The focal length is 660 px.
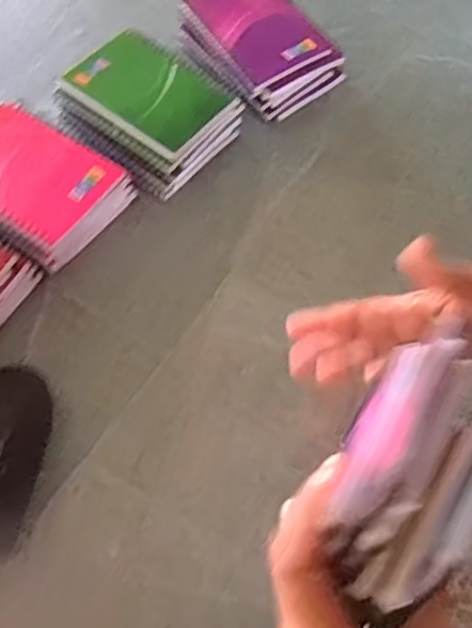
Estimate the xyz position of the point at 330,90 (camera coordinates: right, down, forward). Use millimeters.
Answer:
(89, -213, 590)

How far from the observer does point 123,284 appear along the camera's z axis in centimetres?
54.1

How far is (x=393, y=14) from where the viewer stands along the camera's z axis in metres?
0.625

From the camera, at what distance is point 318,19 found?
0.642m

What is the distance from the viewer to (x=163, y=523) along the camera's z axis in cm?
47.2

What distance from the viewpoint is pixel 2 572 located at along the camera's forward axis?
0.476 metres

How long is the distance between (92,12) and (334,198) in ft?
1.116

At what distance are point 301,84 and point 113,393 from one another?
29.5 cm

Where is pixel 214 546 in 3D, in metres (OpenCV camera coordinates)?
(-0.007, 0.143, 0.465)

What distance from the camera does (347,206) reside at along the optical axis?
21.02 inches

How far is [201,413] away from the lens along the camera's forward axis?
492 millimetres

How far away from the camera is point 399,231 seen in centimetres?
52.8

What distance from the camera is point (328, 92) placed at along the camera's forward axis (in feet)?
1.937

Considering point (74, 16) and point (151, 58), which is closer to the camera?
point (151, 58)

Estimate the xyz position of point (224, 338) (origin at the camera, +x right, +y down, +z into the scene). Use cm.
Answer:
(-0.4, 1.3, 51.4)

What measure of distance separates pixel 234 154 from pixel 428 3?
0.284 m

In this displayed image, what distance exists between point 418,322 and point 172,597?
9.29 inches

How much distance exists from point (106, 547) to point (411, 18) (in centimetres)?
54.0

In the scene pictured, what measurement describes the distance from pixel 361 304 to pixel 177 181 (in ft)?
0.796
